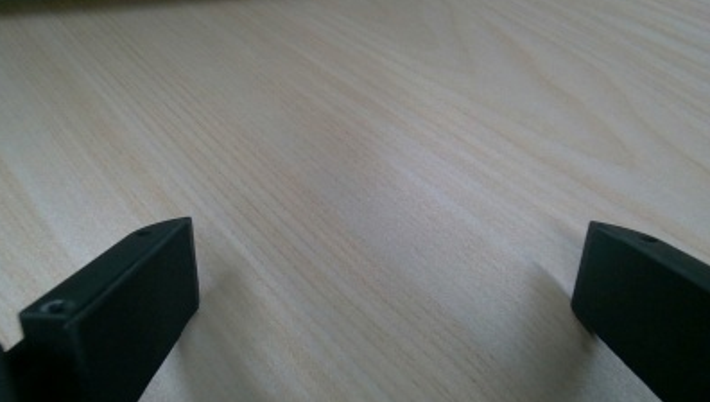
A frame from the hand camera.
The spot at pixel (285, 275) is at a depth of 10 cm.
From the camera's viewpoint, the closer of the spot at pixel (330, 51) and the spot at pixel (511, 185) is the spot at pixel (511, 185).
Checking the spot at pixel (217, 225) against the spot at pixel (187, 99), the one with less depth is the spot at pixel (217, 225).
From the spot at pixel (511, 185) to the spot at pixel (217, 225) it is 8 cm.
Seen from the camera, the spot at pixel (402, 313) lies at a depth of 10 cm.
